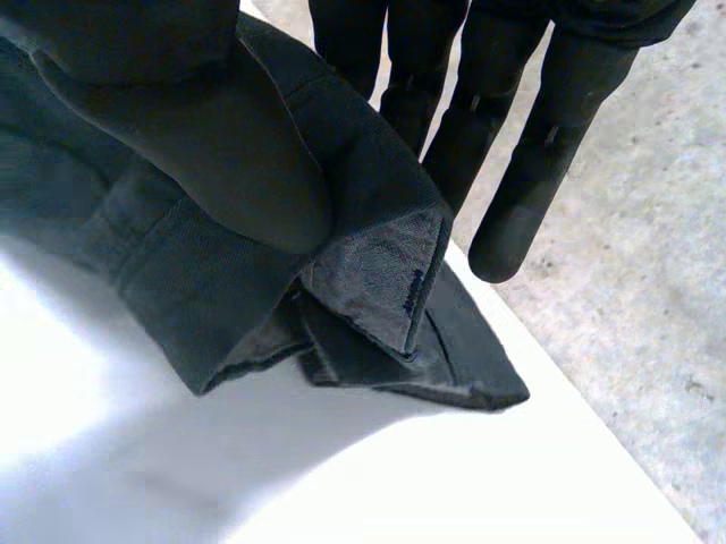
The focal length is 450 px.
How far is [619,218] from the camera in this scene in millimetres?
524

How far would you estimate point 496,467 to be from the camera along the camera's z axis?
0.307 m

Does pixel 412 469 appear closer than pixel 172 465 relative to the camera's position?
No

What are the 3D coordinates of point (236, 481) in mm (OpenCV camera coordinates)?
(-48, 84, 175)

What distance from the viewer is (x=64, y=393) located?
0.155 metres

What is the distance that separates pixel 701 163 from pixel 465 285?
0.931 ft

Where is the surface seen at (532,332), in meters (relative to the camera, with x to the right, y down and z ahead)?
(0.227, 0.084, 0.583)

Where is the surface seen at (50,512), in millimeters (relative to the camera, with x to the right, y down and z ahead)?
(-92, 73, 131)

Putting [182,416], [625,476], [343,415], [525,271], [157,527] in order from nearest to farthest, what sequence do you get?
[157,527] → [182,416] → [343,415] → [625,476] → [525,271]

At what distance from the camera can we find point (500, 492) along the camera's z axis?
29.1cm

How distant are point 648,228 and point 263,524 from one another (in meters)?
0.521

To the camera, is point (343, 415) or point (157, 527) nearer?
point (157, 527)

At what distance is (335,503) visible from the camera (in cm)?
19.9

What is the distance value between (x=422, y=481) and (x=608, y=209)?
0.428 m

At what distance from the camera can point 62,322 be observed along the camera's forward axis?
17.1 centimetres

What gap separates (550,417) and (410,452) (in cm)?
24.4

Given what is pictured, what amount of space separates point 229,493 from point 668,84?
0.586 meters

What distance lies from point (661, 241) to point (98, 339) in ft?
1.826

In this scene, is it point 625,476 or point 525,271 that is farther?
point 525,271

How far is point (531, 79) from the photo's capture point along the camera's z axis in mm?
564

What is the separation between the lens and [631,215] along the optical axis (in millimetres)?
517

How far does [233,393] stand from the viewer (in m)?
0.202

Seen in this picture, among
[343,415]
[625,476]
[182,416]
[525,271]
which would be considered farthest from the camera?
[525,271]
